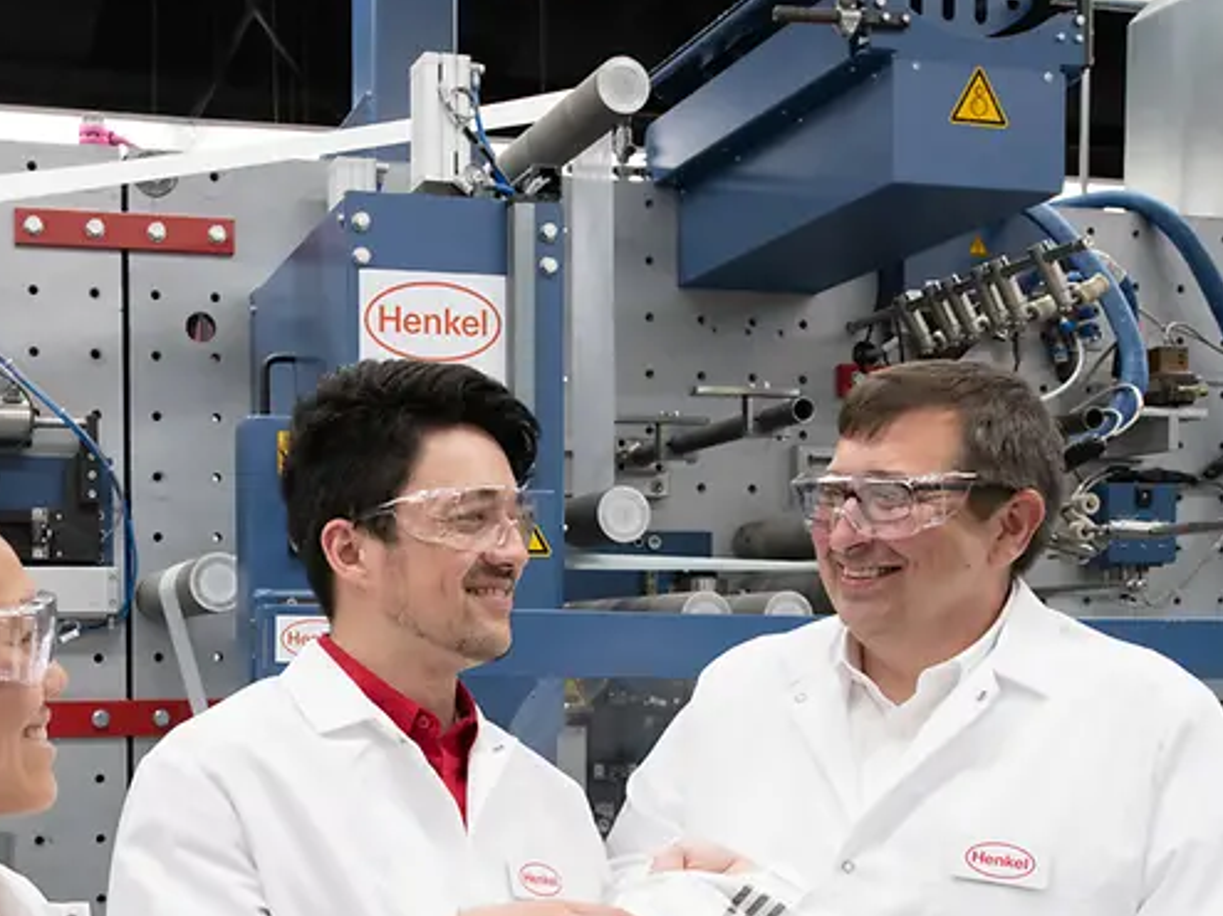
the safety glasses at (890,501) end-to-end length = 17 cm
the safety glasses at (890,501) camera range = 192 cm
